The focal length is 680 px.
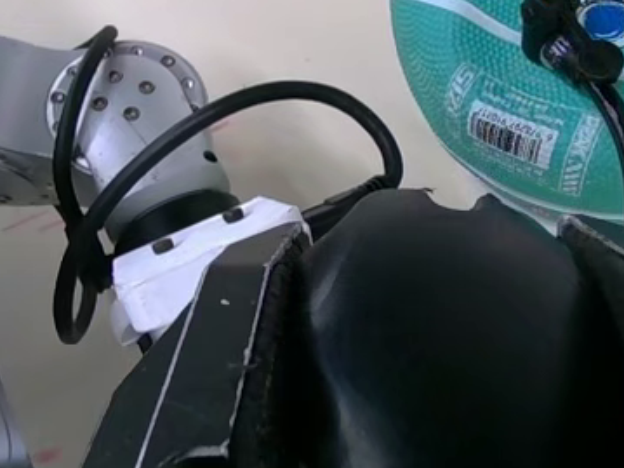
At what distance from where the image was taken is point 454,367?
0.227 ft

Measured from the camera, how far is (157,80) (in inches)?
9.91

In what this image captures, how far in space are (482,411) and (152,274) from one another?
5.86 inches

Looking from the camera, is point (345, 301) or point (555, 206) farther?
point (555, 206)

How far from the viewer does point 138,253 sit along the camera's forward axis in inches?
8.25

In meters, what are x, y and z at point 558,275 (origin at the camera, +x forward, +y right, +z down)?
(0.076, 0.028, 0.005)

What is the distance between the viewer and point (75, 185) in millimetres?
251

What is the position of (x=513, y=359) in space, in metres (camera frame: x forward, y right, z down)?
(0.069, 0.021, 0.013)

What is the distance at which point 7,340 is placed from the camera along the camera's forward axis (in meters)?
0.298

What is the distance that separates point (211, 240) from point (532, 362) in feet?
0.487

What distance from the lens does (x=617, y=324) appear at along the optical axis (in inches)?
2.87

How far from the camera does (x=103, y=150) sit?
243 millimetres

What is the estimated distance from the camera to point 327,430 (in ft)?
0.230

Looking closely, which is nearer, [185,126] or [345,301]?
[345,301]

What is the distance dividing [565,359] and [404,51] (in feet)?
0.718

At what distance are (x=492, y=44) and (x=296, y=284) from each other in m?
0.176
